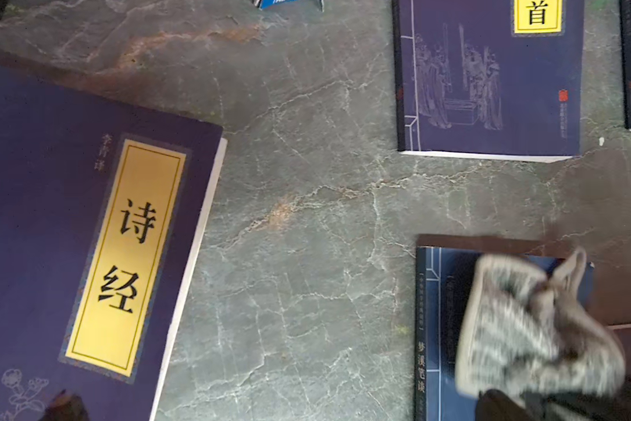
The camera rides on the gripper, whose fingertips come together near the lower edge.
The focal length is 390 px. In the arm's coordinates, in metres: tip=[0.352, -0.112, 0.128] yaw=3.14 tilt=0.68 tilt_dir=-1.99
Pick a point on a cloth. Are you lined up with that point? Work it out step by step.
Cloth: pixel (533, 334)
Where the gripper would land if it went straight down: (213, 326)
Offset right in the image ≈ 0.176 m
Offset up in the image ≈ -0.008 m
Image right, in the arm's axes = (cos(yaw), sin(yaw)) = (cos(3.14), sin(3.14)) = (-1.000, 0.002)
Image up, in the arm's axes = (-sin(yaw), cos(yaw)) = (-0.002, -1.000)
Move = offset right * image right + offset up * image up = 0.176 * (-1.000, 0.002) + (-0.008) * (-0.002, -1.000) = (-0.176, 0.008) m
Goal = tip + move = (0.352, -0.112) + (-0.176, 0.008) = (0.176, -0.104) m
Distance to move = sqrt((-0.176)^2 + 0.008^2) = 0.176 m
Lined up (within 0.02 m)? 0.176 >= 0.02, so no
